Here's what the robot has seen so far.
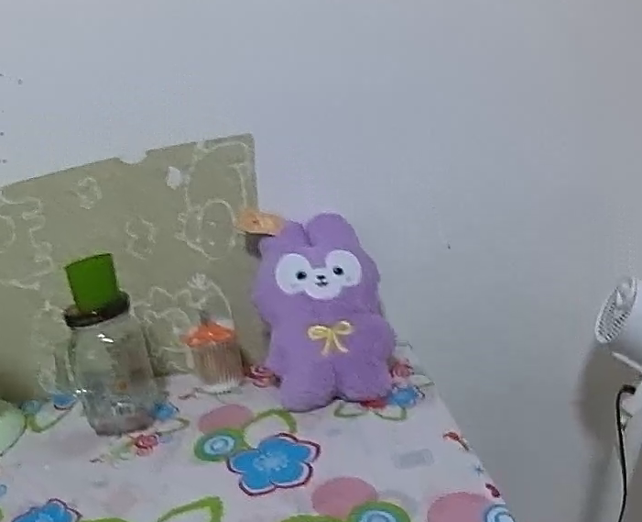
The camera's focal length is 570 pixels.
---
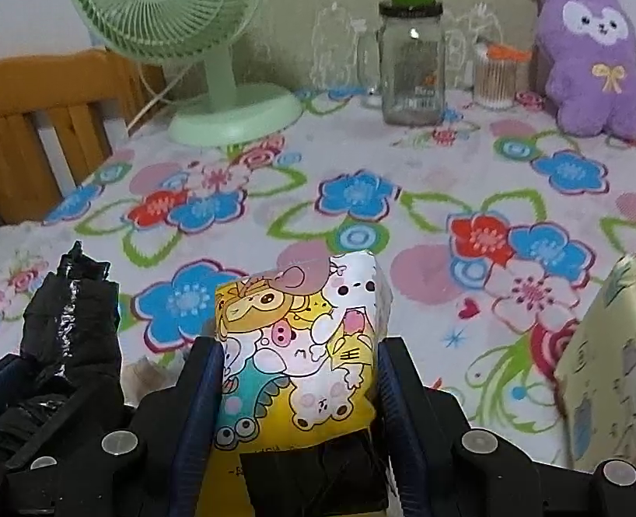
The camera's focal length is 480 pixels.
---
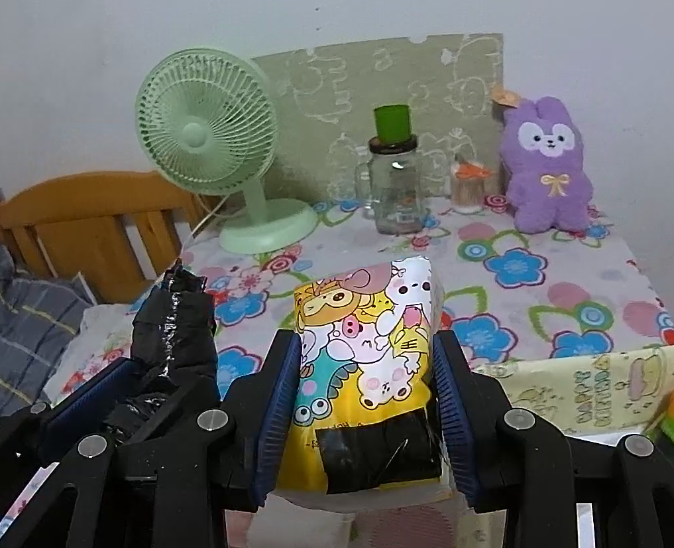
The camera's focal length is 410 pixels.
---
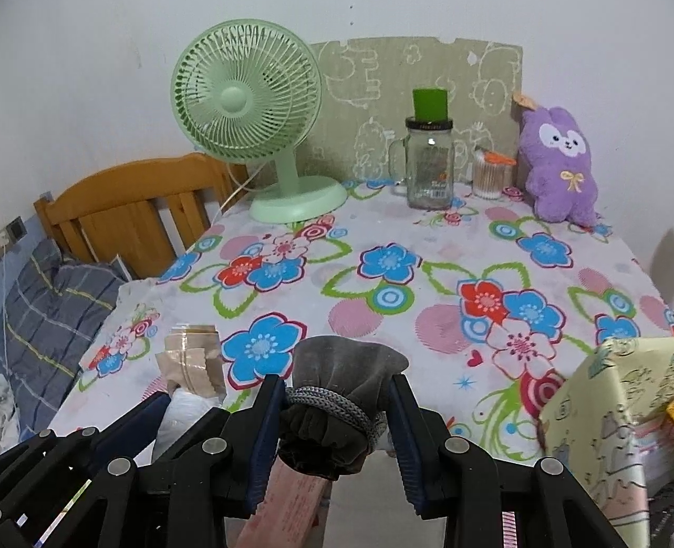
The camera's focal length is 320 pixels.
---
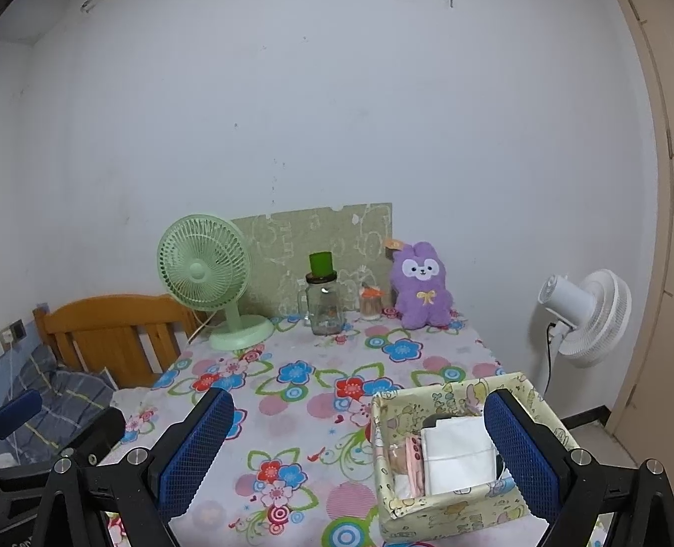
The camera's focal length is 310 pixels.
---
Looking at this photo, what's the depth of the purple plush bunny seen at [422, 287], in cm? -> 68.7cm.
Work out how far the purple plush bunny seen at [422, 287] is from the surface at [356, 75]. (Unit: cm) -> 56.8cm.
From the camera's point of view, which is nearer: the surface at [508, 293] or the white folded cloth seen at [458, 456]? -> The white folded cloth seen at [458, 456].
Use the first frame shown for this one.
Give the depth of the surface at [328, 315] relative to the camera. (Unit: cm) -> 57.8cm.
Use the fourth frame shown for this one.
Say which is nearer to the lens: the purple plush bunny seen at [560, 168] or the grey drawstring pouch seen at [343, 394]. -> The grey drawstring pouch.
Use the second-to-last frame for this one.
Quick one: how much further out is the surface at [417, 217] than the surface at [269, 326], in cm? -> 15.5cm.
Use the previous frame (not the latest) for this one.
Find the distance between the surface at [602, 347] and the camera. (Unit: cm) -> 12.6cm.
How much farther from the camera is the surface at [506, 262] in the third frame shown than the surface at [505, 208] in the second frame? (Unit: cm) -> 11.2cm.
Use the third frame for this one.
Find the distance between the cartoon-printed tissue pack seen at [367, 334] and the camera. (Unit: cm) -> 11.6cm.
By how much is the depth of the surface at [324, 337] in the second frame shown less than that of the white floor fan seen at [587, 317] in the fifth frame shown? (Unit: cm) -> 48.7cm.
